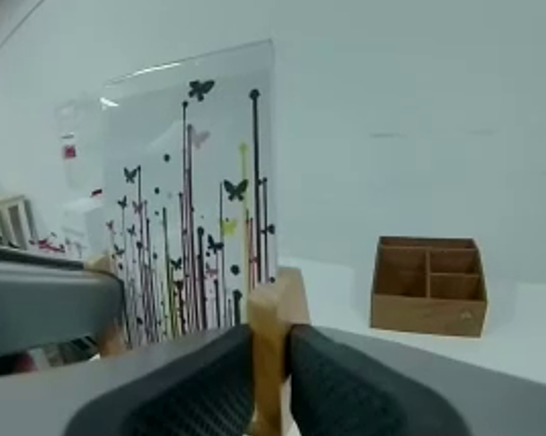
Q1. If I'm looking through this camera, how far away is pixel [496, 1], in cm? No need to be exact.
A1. 55 centimetres

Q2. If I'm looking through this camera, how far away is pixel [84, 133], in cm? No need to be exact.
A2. 119 centimetres

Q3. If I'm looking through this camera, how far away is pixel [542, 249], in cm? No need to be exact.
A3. 69 centimetres

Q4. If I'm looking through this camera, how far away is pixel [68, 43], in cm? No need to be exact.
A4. 139 centimetres

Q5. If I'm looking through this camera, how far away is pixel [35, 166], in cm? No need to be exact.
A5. 199 centimetres

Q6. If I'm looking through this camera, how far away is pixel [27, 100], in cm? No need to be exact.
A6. 183 centimetres

